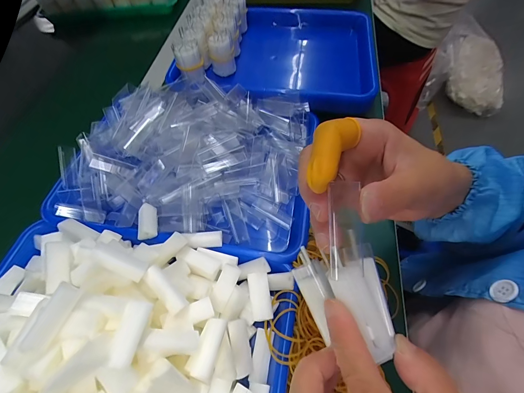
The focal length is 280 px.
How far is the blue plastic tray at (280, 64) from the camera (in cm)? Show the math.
Endpoints: (205, 71), (379, 80)
True span ≈ 31.3 cm
Apparent span = sqrt((379 - 205)^2 + (80 - 71)^2) = 174 px
Depth = focal length * true span / apparent span = 280 * 31.3 / 174 = 50.4 cm
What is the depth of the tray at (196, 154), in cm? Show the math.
Endpoints: (59, 147), (296, 186)
True span ≈ 32.5 cm
Apparent span = sqrt((296 - 59)^2 + (186 - 147)^2) = 240 px
Depth = focal length * true span / apparent span = 280 * 32.5 / 240 = 37.9 cm
